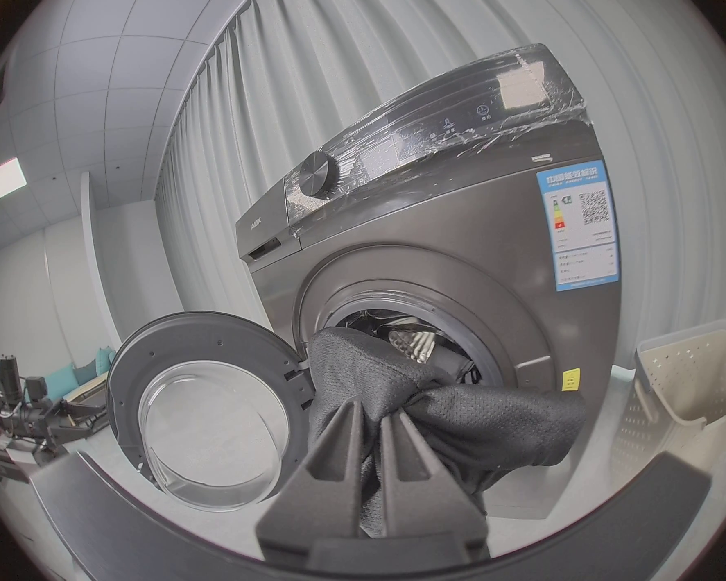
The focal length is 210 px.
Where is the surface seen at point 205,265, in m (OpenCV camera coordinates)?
(-1.619, -0.253, 1.876)

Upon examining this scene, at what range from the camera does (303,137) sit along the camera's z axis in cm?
84.9

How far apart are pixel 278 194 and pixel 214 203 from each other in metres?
1.59

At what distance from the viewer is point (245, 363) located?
13.93 inches

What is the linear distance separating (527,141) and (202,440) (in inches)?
24.78

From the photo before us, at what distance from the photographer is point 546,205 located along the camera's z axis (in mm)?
141

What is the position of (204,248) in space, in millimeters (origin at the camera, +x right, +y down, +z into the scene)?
(-1556, -409, 1768)

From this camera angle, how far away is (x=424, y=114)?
0.17 metres

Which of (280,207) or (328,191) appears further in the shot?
(280,207)

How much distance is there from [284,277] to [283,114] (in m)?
1.01

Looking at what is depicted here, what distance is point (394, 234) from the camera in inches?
9.17

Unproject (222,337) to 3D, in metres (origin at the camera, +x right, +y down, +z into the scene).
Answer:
(-0.251, 0.083, 0.334)

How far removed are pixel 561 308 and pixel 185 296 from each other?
3916 mm

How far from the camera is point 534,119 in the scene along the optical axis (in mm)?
113

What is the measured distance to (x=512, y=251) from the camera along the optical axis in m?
0.17

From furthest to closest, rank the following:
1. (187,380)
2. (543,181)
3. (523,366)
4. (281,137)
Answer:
1. (281,137)
2. (187,380)
3. (523,366)
4. (543,181)

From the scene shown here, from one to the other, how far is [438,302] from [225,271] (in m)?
1.85

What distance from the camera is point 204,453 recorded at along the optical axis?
29.8cm

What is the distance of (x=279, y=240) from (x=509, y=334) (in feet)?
1.21

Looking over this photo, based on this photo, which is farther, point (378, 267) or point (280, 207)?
point (280, 207)

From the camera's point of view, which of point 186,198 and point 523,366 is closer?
point 523,366

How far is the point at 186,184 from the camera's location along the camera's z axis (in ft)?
5.68

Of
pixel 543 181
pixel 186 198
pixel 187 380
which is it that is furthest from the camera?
pixel 186 198
